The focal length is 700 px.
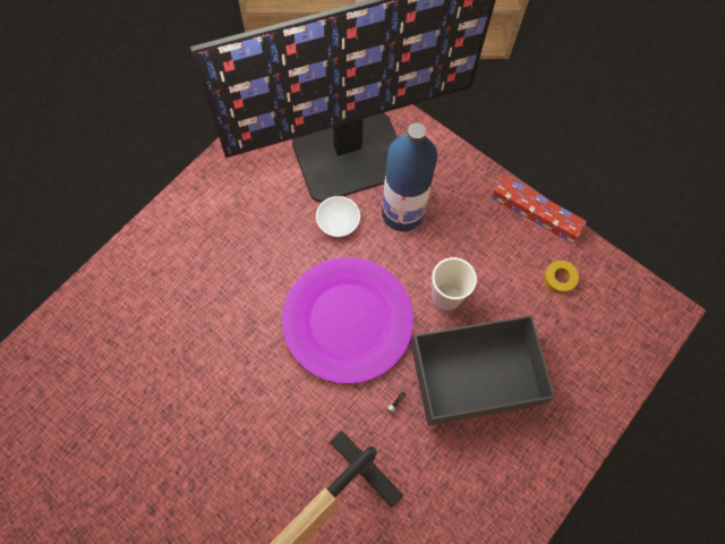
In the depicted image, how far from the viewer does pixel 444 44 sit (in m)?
1.228

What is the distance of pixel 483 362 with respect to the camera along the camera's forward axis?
133.1cm

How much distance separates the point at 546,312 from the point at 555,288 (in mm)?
50

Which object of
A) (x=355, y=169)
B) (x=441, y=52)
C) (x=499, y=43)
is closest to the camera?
(x=441, y=52)

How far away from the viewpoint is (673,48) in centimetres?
241.9

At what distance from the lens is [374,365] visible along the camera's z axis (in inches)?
51.78

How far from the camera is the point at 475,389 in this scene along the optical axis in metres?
1.312

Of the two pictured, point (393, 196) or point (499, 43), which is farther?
point (499, 43)

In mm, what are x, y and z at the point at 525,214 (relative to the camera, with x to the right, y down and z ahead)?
(336, -118, 1438)

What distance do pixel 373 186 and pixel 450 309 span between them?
12.12 inches

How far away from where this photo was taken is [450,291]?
1380mm

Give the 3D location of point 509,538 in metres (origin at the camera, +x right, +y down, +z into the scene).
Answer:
(0.258, 0.469, 1.222)

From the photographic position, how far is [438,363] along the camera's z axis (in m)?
1.329

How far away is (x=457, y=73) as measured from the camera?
4.342ft

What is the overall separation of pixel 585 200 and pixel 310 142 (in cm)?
108.3

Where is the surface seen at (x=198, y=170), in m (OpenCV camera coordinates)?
(-0.345, -0.214, 1.468)

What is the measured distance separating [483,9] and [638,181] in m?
1.263

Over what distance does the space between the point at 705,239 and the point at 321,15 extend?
1.604 m

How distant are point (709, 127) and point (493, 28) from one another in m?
0.793

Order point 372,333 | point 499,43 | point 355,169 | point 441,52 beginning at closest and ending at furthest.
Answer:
1. point 441,52
2. point 372,333
3. point 355,169
4. point 499,43

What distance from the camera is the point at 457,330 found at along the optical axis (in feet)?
4.221
